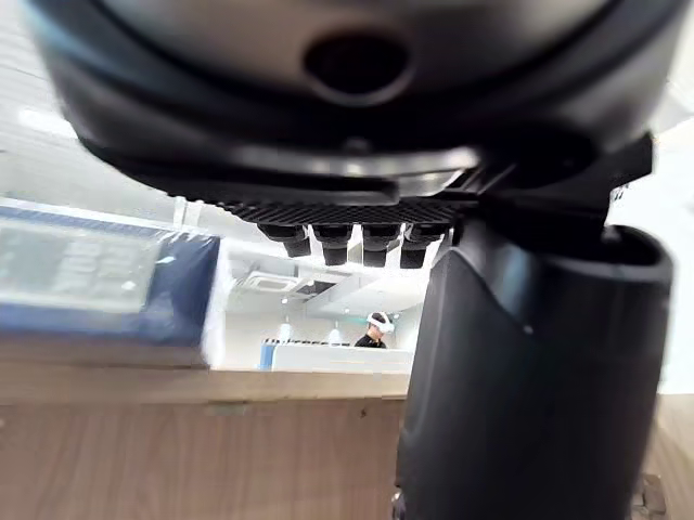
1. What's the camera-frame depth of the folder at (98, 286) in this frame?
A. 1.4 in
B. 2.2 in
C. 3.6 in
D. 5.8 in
D. 5.8 in
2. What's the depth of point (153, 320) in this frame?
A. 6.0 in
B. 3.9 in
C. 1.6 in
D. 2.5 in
A. 6.0 in
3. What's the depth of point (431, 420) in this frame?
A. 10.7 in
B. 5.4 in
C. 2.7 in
C. 2.7 in
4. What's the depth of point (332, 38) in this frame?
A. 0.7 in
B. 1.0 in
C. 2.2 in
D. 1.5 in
D. 1.5 in
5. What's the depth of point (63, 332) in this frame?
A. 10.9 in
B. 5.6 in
B. 5.6 in
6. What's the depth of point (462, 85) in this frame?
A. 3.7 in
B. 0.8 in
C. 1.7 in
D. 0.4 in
C. 1.7 in
